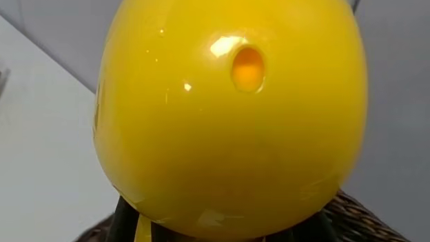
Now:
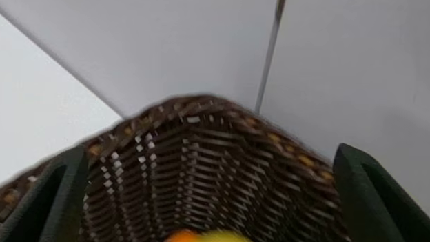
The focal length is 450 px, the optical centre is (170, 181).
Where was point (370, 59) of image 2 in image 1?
[386, 124]
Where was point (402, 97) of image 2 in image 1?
[410, 154]
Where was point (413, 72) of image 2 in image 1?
[418, 137]
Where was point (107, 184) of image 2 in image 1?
hidden
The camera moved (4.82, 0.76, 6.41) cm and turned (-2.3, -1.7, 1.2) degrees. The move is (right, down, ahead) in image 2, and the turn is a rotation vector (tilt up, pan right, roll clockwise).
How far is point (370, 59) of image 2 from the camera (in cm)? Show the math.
Match in image 1: (386, 124)
Lens distortion: small
With the camera's turn undone = (386, 124) rotated by (2.3, 1.7, -1.2) degrees = (403, 100)
Parallax in y = 100 - 59 = 41 px
Pixels from centre = 100 - 181 = -81 px
Depth = (focal length * move down - pixels from centre * move ahead) / parallax = (450 * 0.76 - (-81) * 6.41) / 41 = (342 - (-519.21)) / 41 = 861.21 / 41 = 21.0 cm
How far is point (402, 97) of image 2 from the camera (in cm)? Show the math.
Match in image 1: (410, 154)
Lens distortion: small
With the camera's turn undone = (410, 154) rotated by (2.3, 1.7, -1.2) degrees = (427, 130)
Parallax in y = 130 - 97 = 33 px
Pixels from centre = 130 - 181 = -51 px
Depth = (focal length * move down - pixels from centre * move ahead) / parallax = (450 * 0.76 - (-51) * 6.41) / 33 = (342 - (-326.91)) / 33 = 668.91 / 33 = 20.3 cm
